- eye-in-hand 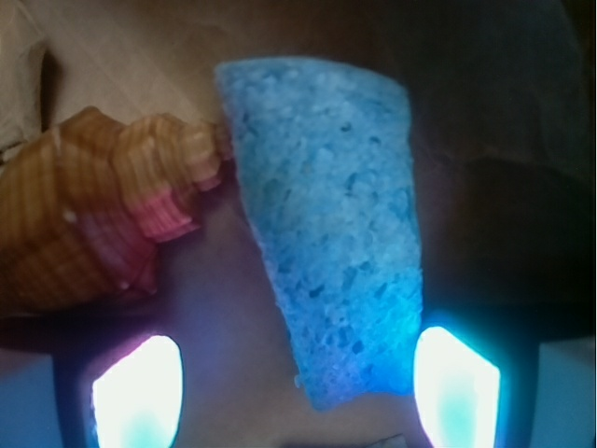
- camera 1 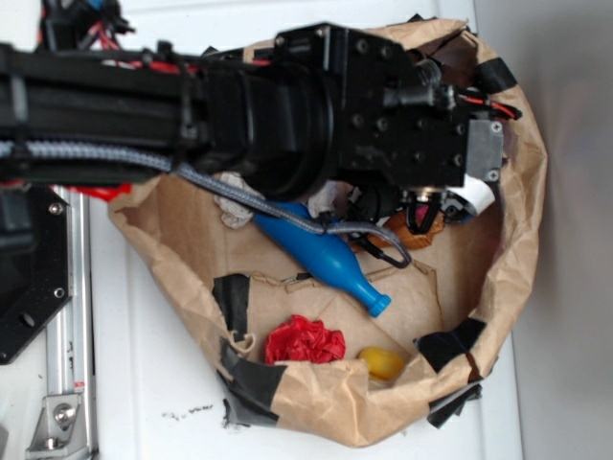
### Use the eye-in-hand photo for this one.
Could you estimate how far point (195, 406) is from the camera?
8.1 centimetres

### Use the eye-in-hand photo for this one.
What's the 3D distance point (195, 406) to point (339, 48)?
10.1 centimetres

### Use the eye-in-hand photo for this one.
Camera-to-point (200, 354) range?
7.9 centimetres

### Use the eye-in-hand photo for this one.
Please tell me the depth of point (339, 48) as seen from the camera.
7.5 centimetres

